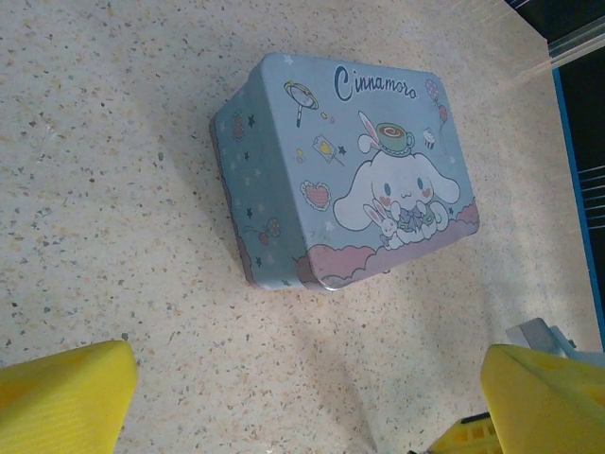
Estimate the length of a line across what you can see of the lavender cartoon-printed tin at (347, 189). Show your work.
Real span ~ 12.6 cm
Opposite edges: (315, 57), (369, 275)
Apparent span = sqrt((369 - 315)**2 + (275 - 57)**2) = 225 px
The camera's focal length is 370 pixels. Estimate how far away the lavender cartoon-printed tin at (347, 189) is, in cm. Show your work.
Distance from the camera = focal length * real span / apparent span = 370 * 12.6 / 225 = 20.7 cm
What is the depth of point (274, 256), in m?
0.208
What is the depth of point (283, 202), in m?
0.191
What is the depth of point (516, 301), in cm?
45.2
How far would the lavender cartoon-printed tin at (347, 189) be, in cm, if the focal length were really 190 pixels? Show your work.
Distance from the camera = focal length * real span / apparent span = 190 * 12.6 / 225 = 10.6 cm
